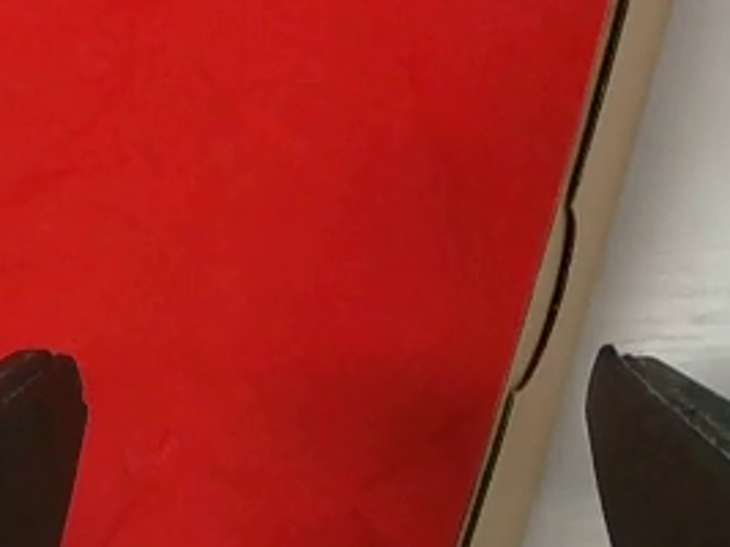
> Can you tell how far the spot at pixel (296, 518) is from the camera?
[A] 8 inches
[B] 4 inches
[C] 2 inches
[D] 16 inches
A
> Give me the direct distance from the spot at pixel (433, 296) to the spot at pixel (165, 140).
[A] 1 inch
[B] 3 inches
B
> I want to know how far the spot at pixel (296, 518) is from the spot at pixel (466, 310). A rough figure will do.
2 inches
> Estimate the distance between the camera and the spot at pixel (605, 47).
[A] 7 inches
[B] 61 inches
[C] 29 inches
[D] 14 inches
A
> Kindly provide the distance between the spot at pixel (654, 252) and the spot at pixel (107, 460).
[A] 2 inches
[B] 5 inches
B
